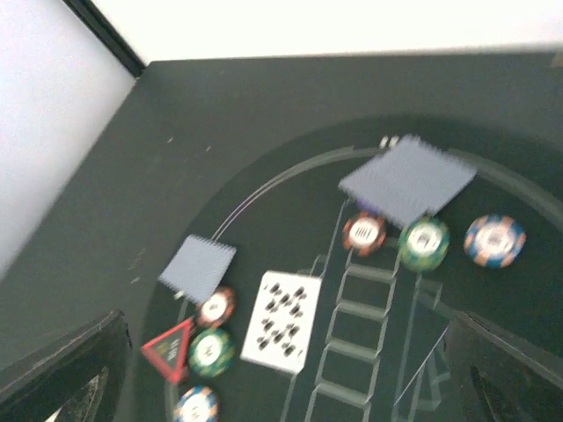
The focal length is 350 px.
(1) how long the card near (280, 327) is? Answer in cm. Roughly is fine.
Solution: 9cm.
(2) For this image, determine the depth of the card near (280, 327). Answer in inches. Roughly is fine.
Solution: 13in.
